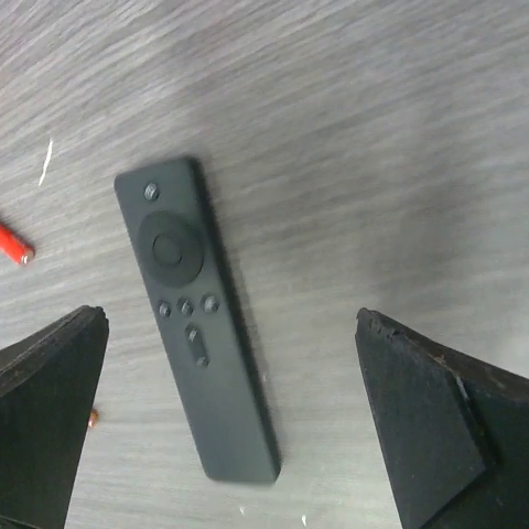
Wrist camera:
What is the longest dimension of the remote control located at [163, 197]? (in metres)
About 0.151 metres.
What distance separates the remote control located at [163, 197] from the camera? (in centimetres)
Close to 17.7 centimetres.
